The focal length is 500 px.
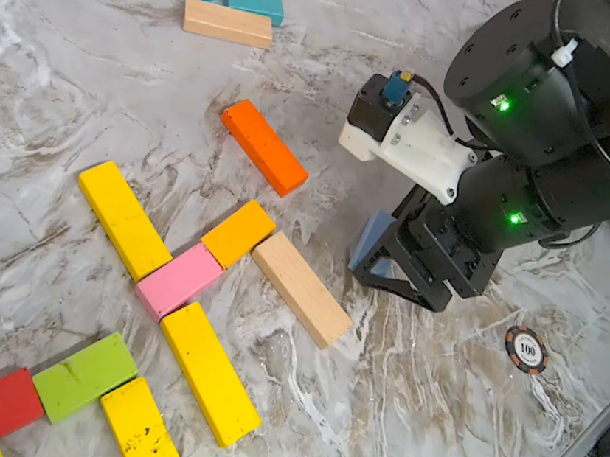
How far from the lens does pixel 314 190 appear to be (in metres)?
0.46

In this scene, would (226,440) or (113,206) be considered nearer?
(226,440)

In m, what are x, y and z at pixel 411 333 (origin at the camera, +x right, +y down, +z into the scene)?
(0.083, 0.082, 0.427)

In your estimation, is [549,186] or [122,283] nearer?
[549,186]

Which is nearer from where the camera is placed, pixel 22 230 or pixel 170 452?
pixel 170 452

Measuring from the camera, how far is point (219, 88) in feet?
1.52

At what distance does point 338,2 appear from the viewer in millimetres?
595

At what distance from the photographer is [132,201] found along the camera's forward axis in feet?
1.18

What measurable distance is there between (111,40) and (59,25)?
0.05m

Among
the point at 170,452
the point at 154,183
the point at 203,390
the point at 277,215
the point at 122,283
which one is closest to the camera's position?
the point at 170,452

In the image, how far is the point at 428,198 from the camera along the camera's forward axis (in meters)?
0.36

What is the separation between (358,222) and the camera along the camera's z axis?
1.501 feet

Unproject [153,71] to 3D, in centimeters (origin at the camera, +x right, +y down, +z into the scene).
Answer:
(-14.2, -13.4, 44.1)

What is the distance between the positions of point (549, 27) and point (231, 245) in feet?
0.77

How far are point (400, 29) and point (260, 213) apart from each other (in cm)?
33.5

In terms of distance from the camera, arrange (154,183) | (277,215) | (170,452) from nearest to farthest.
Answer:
(170,452) < (154,183) < (277,215)

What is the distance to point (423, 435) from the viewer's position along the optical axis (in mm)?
391

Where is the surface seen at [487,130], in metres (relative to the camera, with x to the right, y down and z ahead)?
(0.092, -0.047, 0.276)

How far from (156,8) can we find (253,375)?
34.6 centimetres

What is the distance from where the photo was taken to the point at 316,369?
0.38 metres

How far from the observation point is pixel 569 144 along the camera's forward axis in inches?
10.72

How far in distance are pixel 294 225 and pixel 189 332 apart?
5.35 inches

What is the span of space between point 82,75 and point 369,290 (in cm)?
30.1
